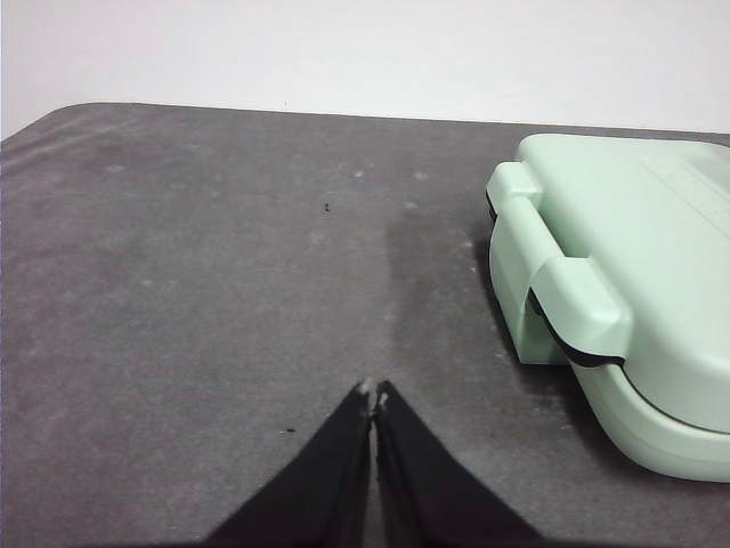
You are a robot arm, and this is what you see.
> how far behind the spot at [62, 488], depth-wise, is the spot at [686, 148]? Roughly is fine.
About 15 centimeters.
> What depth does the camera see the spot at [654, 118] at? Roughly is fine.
About 71 centimeters.
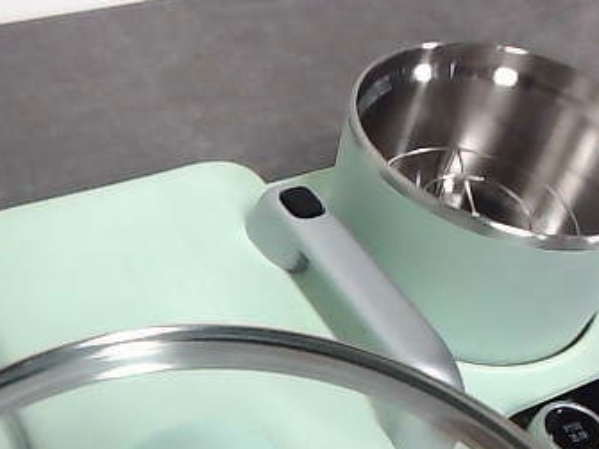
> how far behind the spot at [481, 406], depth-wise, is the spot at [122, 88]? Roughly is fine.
About 46 centimeters.
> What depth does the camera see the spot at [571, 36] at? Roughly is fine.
About 80 centimeters.
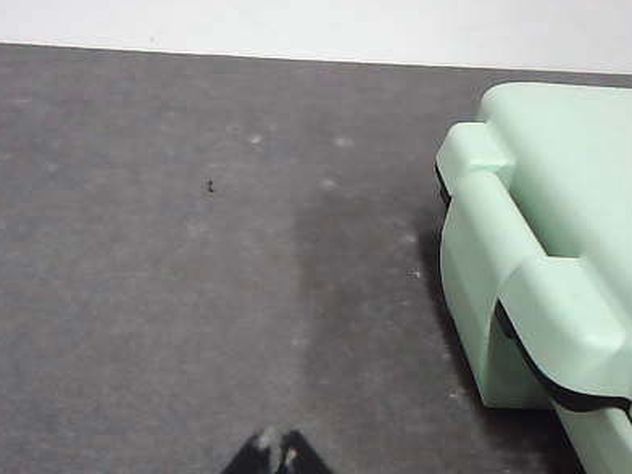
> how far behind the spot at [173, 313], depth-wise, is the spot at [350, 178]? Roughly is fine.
About 15 centimeters.
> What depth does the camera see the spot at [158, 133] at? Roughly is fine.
About 53 centimeters.
